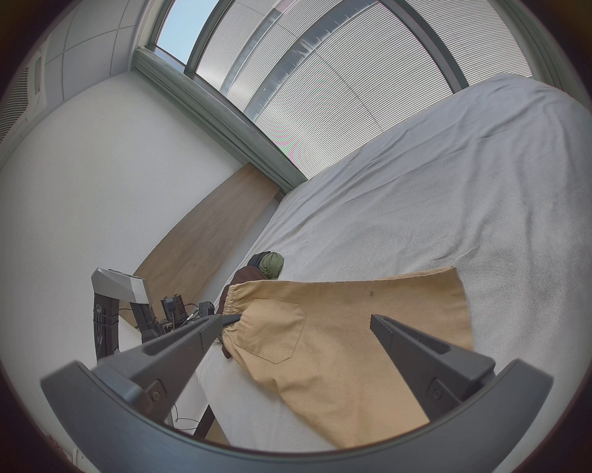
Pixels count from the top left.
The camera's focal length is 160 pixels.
How far is the spot at pixel column 309, row 274 located from the spot at pixel column 247, row 153?
A. 50.2 inches B. 70.6 inches
=> A.
which of the spot at pixel column 304, row 170 and the spot at pixel column 181, row 280 does the camera see from farther away
A. the spot at pixel column 304, row 170 B. the spot at pixel column 181, row 280
=> A.
What's the depth to the spot at pixel column 247, row 153?
A. 30.0 inches B. 17.9 inches C. 50.3 inches D. 84.3 inches
=> C.
What distance is the spot at pixel column 169, row 117 from the camera at?
A. 80.6 inches B. 39.8 inches
=> B.
So how far away from us is the spot at pixel column 309, row 274 in this picture?
A. 4.6 inches B. 17.1 inches C. 7.1 inches D. 11.0 inches
=> B.
What's the length of the vector from the spot at pixel column 304, row 170 to the spot at pixel column 392, row 186?
A. 26.3 inches B. 42.9 inches C. 70.0 inches D. 16.1 inches
=> B.
What's the straight distance from the spot at pixel column 169, row 117 over to the spot at pixel column 181, row 280?
A. 26.7 inches B. 122.6 inches C. 57.2 inches D. 12.4 inches
=> C.
Give me the range from the camera to the spot at pixel column 392, row 186.
A. 24.7 inches B. 10.3 inches C. 6.7 inches D. 16.0 inches
=> D.
